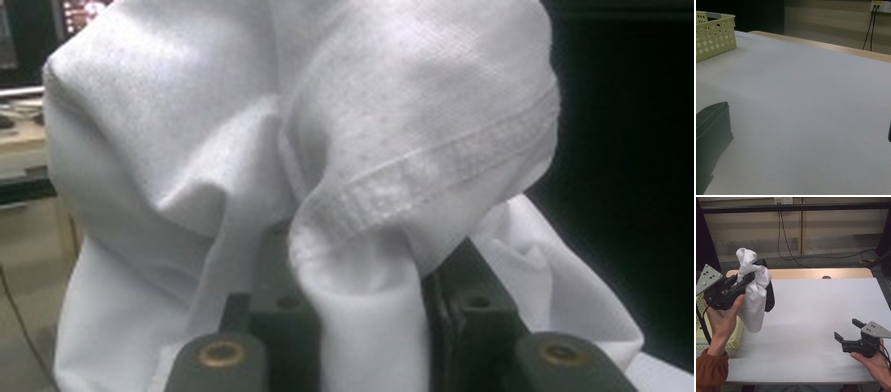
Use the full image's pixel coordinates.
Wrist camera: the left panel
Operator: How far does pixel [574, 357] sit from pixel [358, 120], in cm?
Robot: ~4.3 cm
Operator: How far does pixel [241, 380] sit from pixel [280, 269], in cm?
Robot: ~2.5 cm
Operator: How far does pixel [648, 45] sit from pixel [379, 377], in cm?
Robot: ~126.4 cm
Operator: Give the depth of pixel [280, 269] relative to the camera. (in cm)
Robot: About 8.9 cm from the camera.
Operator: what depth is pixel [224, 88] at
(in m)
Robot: 0.104 m or so.
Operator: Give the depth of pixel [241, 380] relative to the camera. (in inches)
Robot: Somewhere near 2.6 in.
